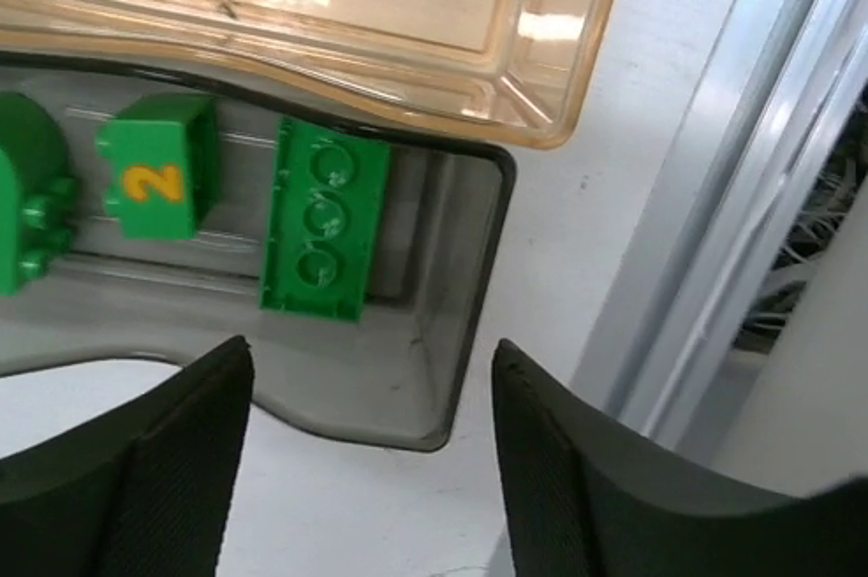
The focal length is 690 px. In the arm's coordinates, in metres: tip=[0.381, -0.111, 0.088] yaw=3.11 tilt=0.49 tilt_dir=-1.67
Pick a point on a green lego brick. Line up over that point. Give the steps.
Green lego brick: pixel (330, 183)
Where the gripper would land: (370, 252)
Error right in the image: about -0.012 m
Error up in the image: about 0.022 m
Image right, in the arm's axes = (cos(yaw), sin(yaw)) = (cos(3.11), sin(3.11)) = (-1.000, 0.032)
Image up, in the arm's axes = (-sin(yaw), cos(yaw)) = (-0.032, -1.000)
Move = error right * image right + error up * image up = -0.012 * (-1.000, 0.032) + 0.022 * (-0.032, -1.000) = (0.011, -0.022) m
Target = tip + move = (0.381, -0.111) + (0.011, -0.022) = (0.392, -0.133) m
Distance to move = sqrt(0.011^2 + (-0.022)^2) = 0.025 m
Lined up before the move (within 0.02 m)? 0.025 >= 0.02, so no
